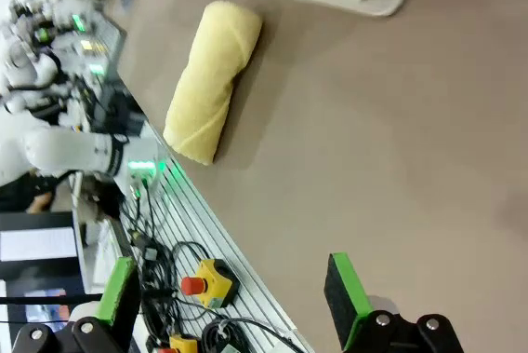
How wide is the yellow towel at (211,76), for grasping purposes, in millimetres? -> 72 millimetres.
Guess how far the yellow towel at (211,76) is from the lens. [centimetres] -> 41.5 centimetres.
